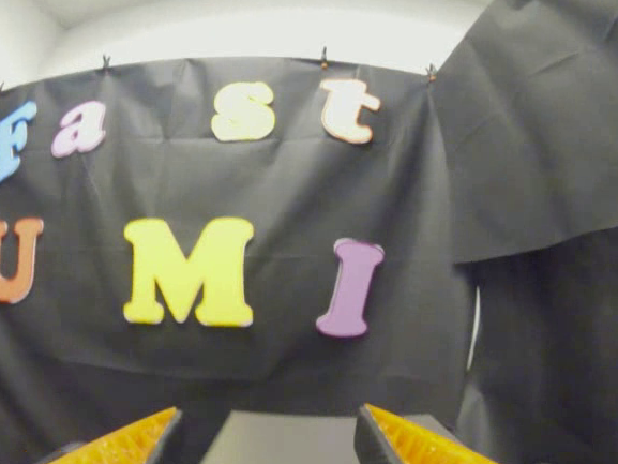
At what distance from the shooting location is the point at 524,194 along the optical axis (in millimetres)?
623

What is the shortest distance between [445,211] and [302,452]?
805 mm

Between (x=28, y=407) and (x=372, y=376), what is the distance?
116.1 cm

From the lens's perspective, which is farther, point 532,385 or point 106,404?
point 106,404

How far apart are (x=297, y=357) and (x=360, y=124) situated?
810mm

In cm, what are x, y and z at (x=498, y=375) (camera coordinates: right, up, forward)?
(49.9, -39.4, 71.0)

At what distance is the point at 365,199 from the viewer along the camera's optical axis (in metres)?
0.956

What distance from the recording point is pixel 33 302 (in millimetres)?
798

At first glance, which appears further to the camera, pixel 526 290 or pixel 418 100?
pixel 418 100

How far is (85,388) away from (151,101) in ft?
3.543

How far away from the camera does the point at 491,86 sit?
69.7 centimetres

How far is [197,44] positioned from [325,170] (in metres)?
0.809

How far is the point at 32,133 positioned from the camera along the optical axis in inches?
36.35

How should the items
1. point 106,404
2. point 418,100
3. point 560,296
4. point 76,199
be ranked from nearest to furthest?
point 560,296, point 106,404, point 76,199, point 418,100

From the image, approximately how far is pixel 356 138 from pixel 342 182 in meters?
0.179

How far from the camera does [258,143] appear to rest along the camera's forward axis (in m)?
0.985

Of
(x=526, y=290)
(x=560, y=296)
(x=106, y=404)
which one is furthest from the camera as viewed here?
(x=106, y=404)

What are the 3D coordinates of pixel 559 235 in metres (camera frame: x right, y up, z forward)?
(0.463, 0.014, 0.510)

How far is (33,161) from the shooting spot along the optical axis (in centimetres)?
90.0

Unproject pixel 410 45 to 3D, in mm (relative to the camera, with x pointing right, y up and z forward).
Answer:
(429, 888, 1163)

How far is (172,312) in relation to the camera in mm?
840

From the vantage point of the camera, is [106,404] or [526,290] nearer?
[526,290]

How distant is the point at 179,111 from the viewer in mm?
986
